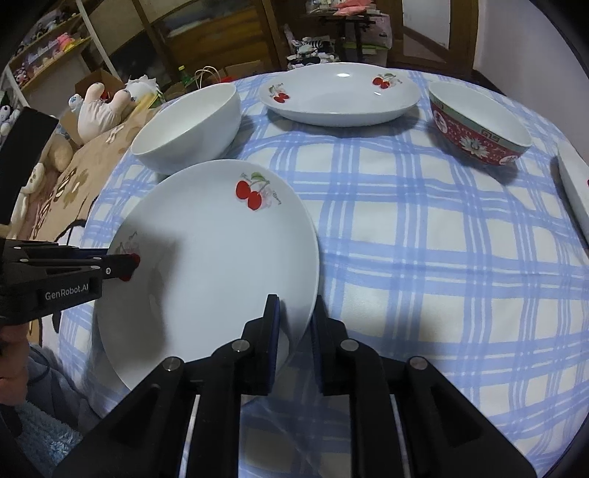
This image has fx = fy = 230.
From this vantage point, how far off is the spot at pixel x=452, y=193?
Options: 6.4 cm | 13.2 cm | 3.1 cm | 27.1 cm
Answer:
13.2 cm
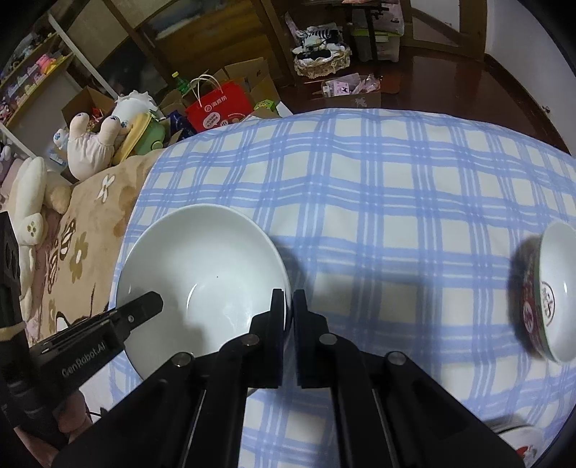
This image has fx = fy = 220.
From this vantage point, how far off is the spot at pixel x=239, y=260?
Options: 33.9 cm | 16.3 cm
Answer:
16.3 cm
